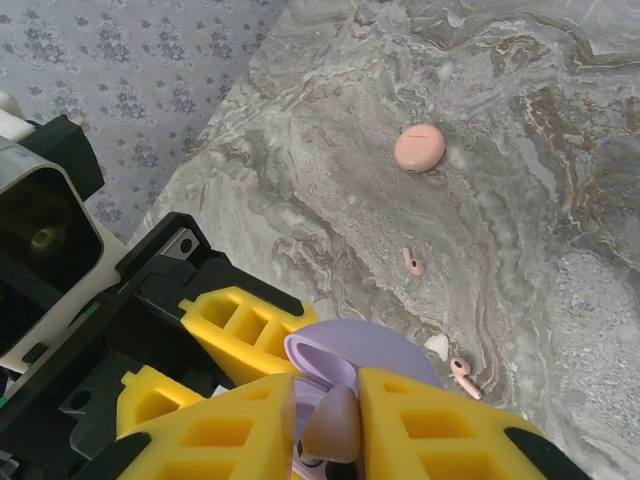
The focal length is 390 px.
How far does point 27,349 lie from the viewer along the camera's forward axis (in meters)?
0.12

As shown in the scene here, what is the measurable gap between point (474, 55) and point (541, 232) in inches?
8.36

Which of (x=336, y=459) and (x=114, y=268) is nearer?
(x=336, y=459)

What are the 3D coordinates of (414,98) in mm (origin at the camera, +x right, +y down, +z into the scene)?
(103, -157, 430)

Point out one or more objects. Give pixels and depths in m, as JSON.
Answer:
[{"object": "pink earbud", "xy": [412, 262], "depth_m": 0.351}, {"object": "desk", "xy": [541, 180], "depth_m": 0.322}]

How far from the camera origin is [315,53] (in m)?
0.56

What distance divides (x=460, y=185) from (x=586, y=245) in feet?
0.38

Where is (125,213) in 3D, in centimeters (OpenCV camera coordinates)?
(-34.9, -4.8, 69.3)

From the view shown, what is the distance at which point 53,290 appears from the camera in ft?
0.41

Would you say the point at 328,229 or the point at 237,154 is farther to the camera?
the point at 237,154

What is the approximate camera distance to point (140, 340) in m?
0.13

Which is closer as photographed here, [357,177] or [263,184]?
[357,177]

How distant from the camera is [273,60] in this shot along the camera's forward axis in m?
0.62

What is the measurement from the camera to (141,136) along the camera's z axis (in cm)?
65.4

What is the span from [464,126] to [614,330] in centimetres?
21.8

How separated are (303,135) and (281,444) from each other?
471mm

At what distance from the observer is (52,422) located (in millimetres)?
114

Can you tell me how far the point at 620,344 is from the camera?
0.26 metres
